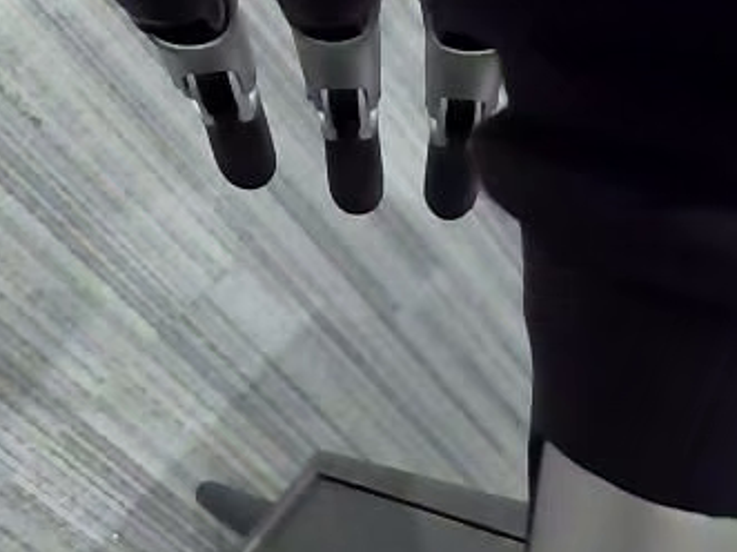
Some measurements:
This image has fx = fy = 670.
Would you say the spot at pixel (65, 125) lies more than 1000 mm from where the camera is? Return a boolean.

false

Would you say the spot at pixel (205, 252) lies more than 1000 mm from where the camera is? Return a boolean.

false

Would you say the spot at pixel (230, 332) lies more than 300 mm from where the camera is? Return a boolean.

true

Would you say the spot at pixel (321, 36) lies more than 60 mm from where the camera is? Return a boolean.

true

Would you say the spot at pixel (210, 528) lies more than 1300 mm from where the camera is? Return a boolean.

false

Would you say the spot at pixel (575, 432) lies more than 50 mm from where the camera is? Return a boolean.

true

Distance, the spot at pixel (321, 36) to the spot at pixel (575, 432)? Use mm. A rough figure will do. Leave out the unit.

107

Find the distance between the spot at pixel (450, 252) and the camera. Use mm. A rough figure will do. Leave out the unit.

772

